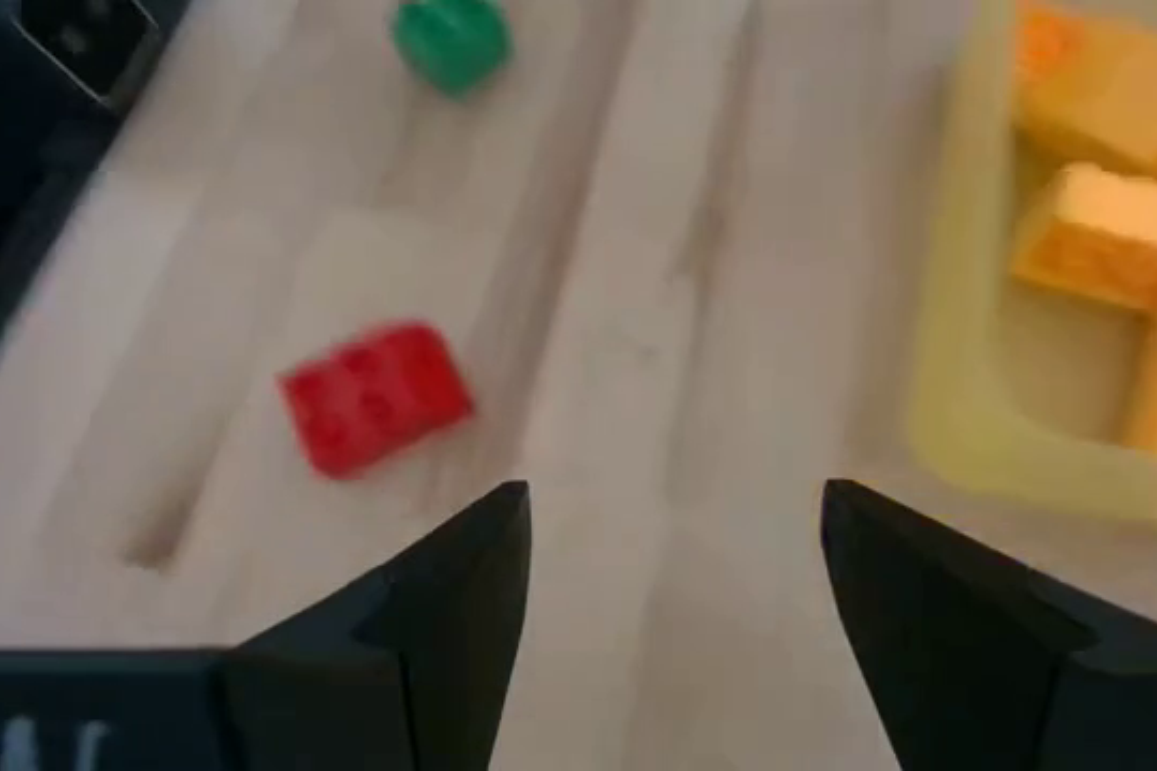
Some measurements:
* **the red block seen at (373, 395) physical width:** 5 centimeters
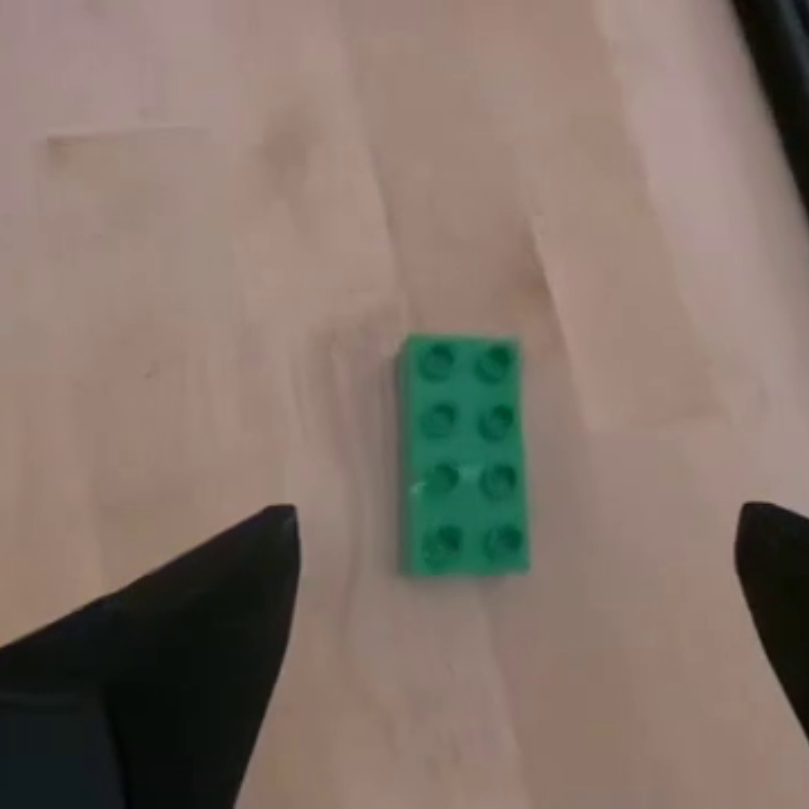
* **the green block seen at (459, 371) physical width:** 3 centimeters
